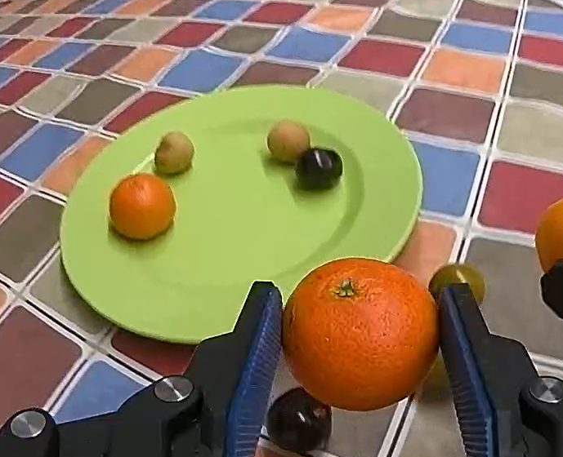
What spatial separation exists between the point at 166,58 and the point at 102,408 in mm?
375

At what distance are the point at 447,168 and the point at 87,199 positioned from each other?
23.6 centimetres

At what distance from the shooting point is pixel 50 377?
24.0 centimetres

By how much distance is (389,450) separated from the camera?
0.633 ft

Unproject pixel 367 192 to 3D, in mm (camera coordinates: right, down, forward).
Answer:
(50, -21, 289)

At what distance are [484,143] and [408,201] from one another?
10.3 cm

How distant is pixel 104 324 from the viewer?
0.262 metres

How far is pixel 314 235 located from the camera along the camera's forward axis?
28.1 cm

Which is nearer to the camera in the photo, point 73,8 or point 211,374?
point 211,374

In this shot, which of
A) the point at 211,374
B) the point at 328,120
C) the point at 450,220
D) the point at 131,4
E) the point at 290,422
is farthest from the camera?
the point at 131,4

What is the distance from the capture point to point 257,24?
1.729ft

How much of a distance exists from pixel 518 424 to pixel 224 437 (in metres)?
0.050

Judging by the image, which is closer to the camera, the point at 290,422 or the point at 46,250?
the point at 290,422

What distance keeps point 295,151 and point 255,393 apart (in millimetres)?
235

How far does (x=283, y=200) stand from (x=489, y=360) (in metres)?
0.222

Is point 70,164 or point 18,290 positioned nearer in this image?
point 18,290

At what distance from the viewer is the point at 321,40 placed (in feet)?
1.556

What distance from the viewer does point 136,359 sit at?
0.799 ft

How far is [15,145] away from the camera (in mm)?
416

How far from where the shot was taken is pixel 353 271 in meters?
0.122

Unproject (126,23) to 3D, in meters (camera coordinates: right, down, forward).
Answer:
(-0.213, -0.261, 0.601)

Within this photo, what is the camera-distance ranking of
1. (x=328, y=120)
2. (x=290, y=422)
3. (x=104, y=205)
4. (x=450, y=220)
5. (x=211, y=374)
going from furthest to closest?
(x=328, y=120) > (x=104, y=205) > (x=450, y=220) > (x=290, y=422) > (x=211, y=374)

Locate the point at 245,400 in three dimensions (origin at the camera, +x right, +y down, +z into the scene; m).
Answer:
(-0.007, 0.032, 0.090)
